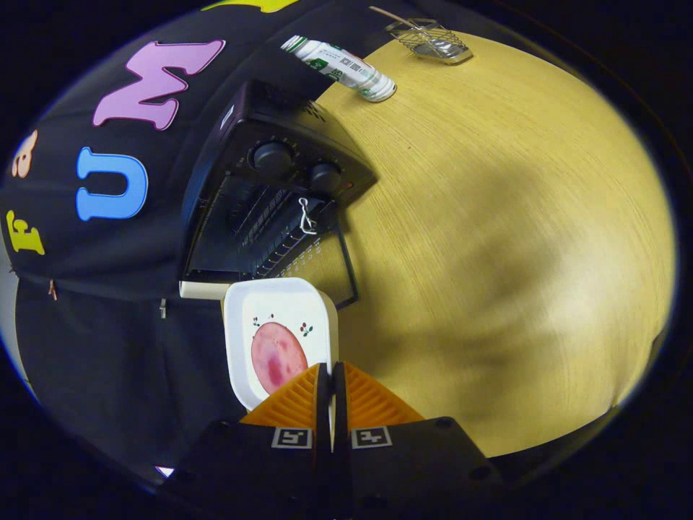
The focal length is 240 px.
Input: Camera distance of the black toaster oven at 271,180?
Output: ~8.8 inches
Input: How far off is the wooden table at 517,238 from whoever took this picture?
Output: ~6.8 inches
Input: Guess how far the spot at pixel 351,400 is from the lens.
Output: ~3.6 inches
Input: Is the spot at pixel 365,284 in excess of 4.7 inches from the lens?
Output: yes
Input: How far away does the spot at pixel 359,426 sit from the point where this was shot?
Output: ~2.8 inches
